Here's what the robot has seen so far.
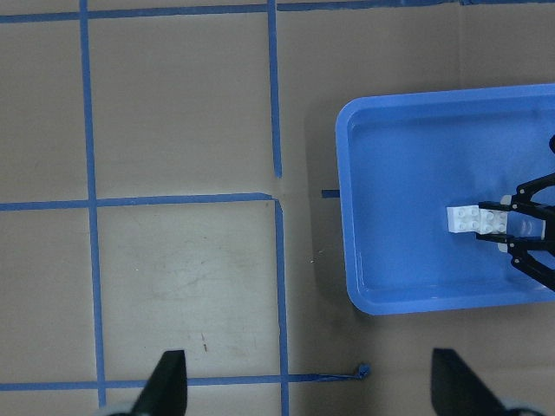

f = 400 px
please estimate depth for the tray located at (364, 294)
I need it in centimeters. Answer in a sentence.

From where the picture was taken, the tray located at (364, 294) is about 50.0 cm away.

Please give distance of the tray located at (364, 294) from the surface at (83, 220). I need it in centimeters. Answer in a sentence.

From the tray located at (364, 294) to the surface at (83, 220) it is 37.2 cm.

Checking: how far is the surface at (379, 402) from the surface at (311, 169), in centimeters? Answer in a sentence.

Between the surface at (379, 402) and the surface at (311, 169), the distance is 31.8 cm.

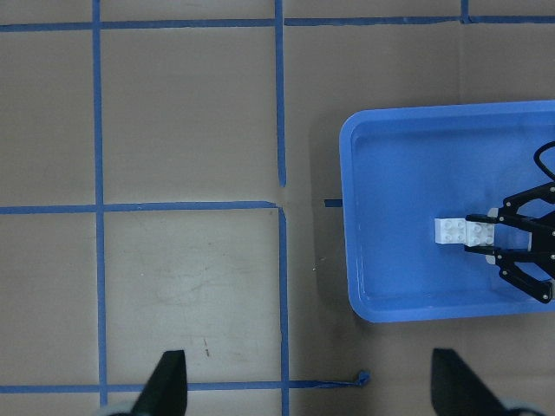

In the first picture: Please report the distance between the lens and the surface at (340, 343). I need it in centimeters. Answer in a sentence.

The surface at (340, 343) has a depth from the camera of 52.5 cm.

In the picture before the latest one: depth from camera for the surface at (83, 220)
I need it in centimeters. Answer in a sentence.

The scene depth at the surface at (83, 220) is 52.1 cm.

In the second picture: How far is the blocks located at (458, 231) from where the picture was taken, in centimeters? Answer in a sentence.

The range from the camera to the blocks located at (458, 231) is 51.5 cm.

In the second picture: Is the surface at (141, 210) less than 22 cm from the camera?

No.

